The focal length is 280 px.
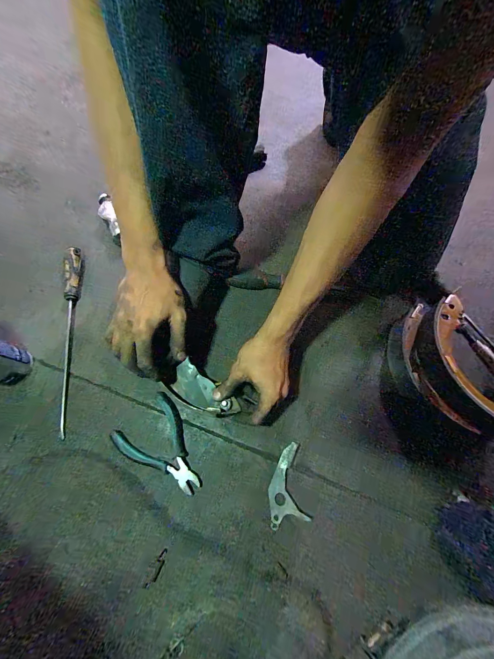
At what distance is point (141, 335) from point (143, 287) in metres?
0.062

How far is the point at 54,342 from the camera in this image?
1.639 ft

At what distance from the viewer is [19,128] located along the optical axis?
69.4 centimetres

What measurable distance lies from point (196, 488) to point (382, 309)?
0.417 m

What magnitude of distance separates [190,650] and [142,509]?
0.171m

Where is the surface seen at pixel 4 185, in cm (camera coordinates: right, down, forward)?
(-53.3, -31.8, 61.2)

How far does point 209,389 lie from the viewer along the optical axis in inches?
16.68

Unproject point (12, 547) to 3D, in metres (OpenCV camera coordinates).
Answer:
(-0.322, 0.300, 0.382)

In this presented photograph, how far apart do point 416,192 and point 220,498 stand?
54.3 cm

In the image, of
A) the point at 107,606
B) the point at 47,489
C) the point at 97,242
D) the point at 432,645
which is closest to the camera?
the point at 432,645

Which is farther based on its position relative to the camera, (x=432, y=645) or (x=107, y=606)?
(x=107, y=606)

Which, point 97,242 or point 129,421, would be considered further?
point 97,242

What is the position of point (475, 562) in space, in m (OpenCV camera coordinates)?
(0.292, 0.299, 0.356)

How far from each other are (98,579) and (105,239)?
560mm

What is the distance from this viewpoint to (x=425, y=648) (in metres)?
0.325

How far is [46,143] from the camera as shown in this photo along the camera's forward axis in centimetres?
70.1

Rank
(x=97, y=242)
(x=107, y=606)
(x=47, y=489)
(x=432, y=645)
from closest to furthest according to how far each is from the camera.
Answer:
(x=432, y=645) → (x=107, y=606) → (x=47, y=489) → (x=97, y=242)

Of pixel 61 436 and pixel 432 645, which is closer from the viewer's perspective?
pixel 432 645

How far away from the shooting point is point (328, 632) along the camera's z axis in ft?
1.157

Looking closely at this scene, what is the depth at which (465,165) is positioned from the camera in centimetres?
39.3

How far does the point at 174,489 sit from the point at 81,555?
147 mm

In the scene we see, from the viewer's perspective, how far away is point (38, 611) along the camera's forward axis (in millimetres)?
358

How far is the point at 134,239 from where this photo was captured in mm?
352
